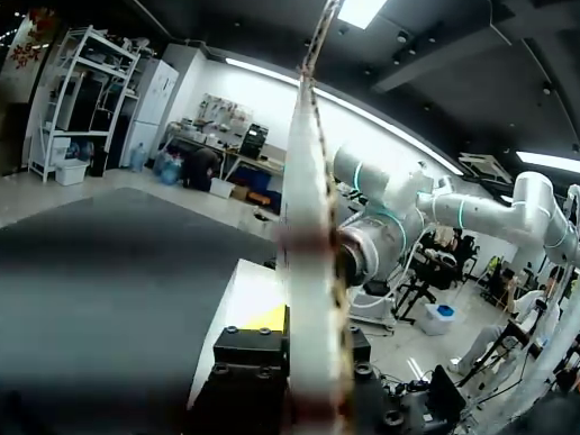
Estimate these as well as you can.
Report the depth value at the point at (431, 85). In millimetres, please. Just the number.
3124
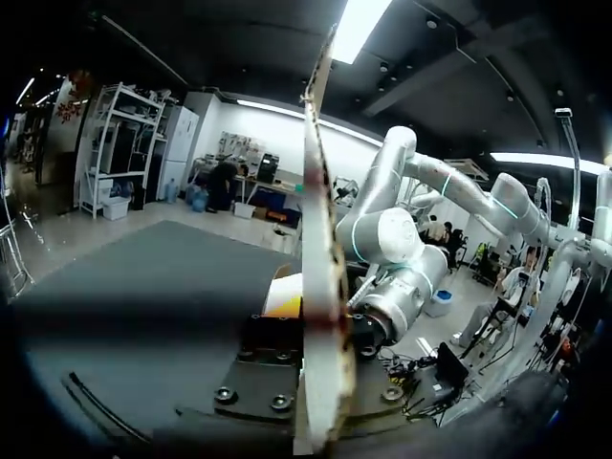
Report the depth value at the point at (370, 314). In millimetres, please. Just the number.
257
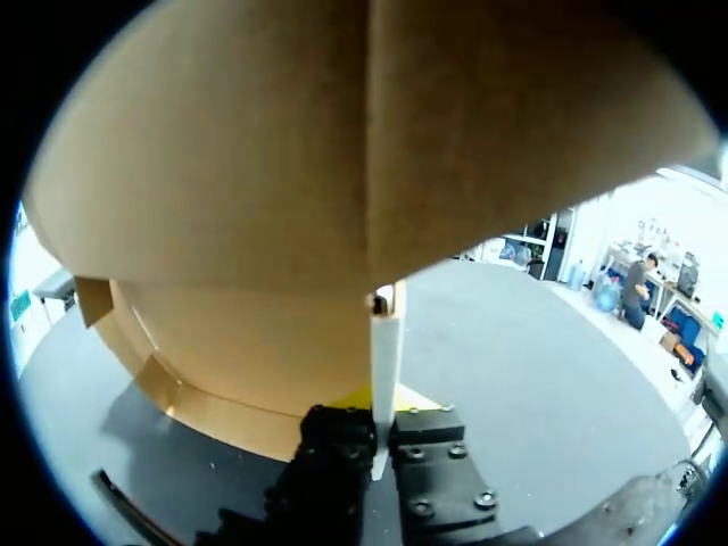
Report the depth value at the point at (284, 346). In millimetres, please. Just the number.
105
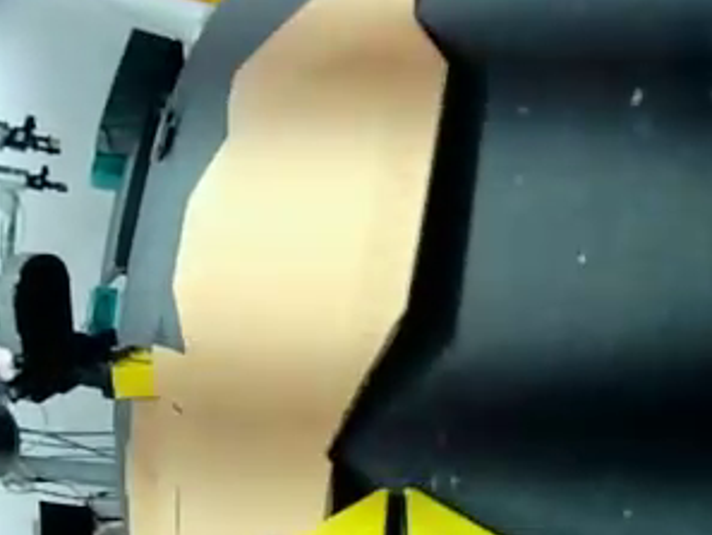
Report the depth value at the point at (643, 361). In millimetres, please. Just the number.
67
